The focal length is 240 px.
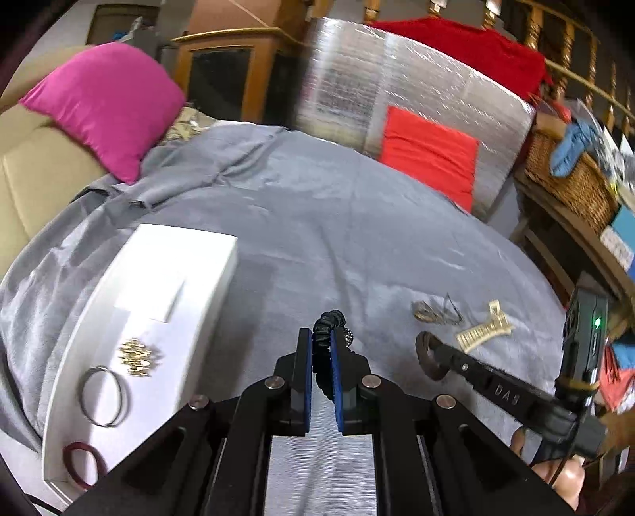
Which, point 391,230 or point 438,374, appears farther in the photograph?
point 391,230

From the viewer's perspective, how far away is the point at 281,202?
45.5 cm

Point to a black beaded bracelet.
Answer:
(328, 322)

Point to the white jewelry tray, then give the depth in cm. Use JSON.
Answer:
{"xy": [191, 254], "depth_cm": 24.3}

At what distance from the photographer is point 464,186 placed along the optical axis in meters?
0.752

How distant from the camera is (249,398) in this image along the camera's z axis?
0.069 meters

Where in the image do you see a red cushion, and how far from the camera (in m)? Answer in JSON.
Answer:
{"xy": [429, 154], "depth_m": 0.750}

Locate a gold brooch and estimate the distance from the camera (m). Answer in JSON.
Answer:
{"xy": [137, 357], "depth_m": 0.177}

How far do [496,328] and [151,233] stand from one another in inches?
19.46

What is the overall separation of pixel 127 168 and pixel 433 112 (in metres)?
1.035

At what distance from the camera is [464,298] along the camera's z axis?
1.163ft

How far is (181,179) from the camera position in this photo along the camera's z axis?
0.419 meters

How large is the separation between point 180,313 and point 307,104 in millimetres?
989

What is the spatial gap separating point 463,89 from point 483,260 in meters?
0.746

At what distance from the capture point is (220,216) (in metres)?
0.371

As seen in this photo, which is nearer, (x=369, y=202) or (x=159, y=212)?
(x=159, y=212)

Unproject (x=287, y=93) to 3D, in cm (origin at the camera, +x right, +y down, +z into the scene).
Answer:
(-12.2, -75.0, 82.0)

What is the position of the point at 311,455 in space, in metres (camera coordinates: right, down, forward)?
(-0.004, 0.152, 0.161)

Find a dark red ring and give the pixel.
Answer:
(81, 464)

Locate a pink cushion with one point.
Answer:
(103, 103)

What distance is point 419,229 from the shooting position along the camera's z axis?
508mm

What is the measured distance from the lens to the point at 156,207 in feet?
1.239

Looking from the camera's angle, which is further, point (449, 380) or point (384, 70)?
point (384, 70)
